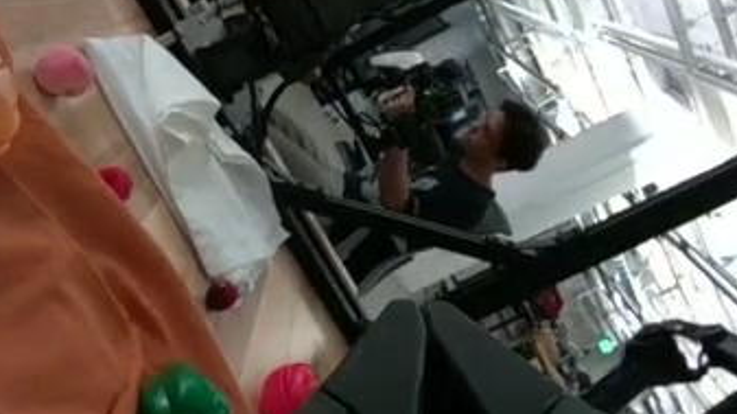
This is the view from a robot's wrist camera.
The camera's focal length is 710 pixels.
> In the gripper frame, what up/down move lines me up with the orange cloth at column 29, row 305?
Down 9.4cm
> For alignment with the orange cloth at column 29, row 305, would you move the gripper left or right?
Left
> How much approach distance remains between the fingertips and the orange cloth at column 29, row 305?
19.2cm
